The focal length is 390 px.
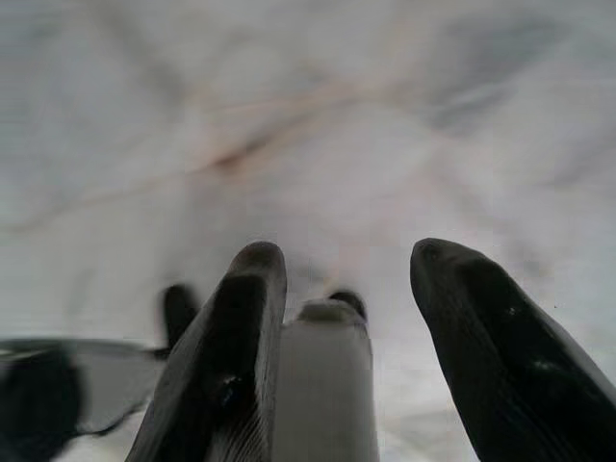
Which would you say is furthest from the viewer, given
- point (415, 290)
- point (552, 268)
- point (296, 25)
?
point (296, 25)

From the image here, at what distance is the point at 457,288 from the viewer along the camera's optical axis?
74 mm

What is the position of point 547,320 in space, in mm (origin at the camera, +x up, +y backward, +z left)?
(-15, -63, -39)

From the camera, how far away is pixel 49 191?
0.743m

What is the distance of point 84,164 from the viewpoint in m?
0.737

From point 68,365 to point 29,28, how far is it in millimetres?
795

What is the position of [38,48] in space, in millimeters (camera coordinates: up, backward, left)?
(360, -768, 534)

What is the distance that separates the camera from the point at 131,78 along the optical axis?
29.00 inches

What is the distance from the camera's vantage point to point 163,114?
28.42 inches

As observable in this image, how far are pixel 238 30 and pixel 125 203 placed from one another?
0.382 metres

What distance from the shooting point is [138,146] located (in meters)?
0.725

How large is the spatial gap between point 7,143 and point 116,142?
23.4 cm

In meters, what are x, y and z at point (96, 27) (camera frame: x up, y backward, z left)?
(0.395, -0.755, 0.413)

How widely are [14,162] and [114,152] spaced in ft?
0.688

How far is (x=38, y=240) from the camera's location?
2.429ft

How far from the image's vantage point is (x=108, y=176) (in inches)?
28.70

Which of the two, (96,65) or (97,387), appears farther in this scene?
(96,65)

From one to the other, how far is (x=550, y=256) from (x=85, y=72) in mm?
878

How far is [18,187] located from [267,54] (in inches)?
21.43

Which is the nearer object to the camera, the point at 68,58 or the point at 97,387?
the point at 97,387

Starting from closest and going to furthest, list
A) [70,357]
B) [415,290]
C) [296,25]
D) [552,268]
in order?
[415,290] → [70,357] → [552,268] → [296,25]

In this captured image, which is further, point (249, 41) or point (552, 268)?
point (249, 41)

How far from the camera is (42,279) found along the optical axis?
733 millimetres
